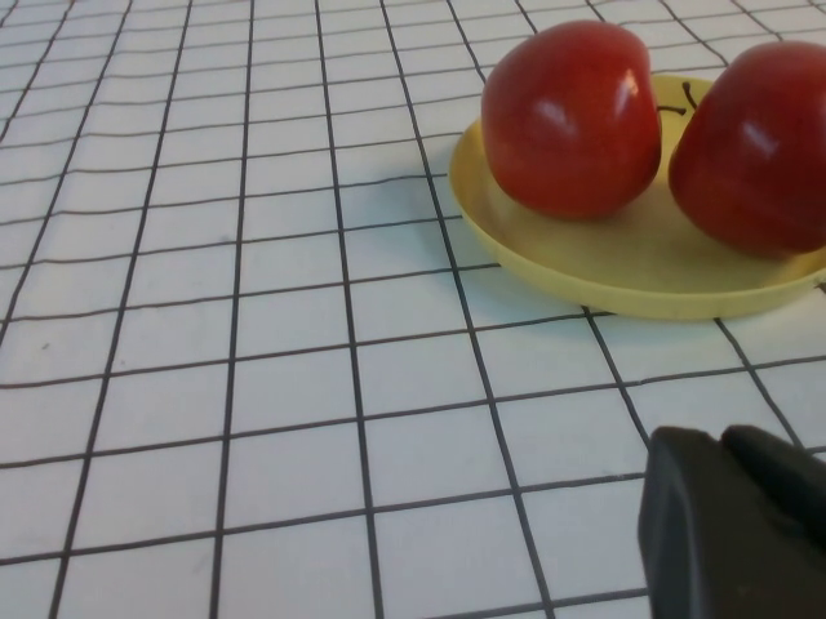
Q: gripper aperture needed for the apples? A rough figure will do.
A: 7 cm
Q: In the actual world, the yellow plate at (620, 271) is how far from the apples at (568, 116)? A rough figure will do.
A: 7 cm
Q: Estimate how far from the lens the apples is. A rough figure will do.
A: 31 cm
